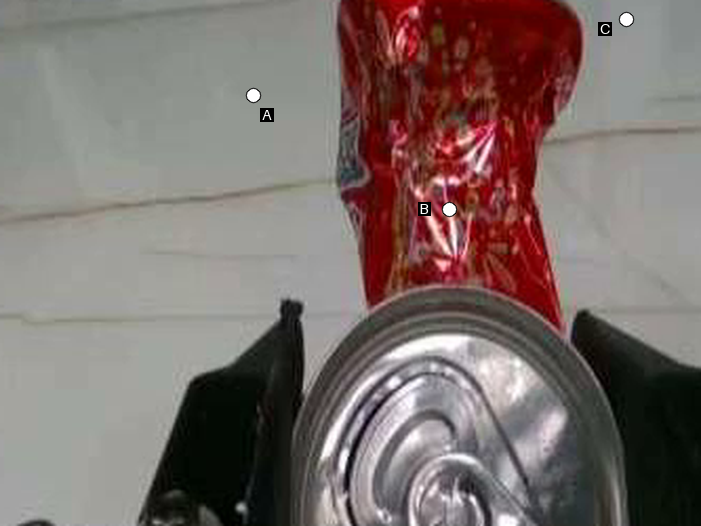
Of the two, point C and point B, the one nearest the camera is point B.
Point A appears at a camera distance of 50 cm.
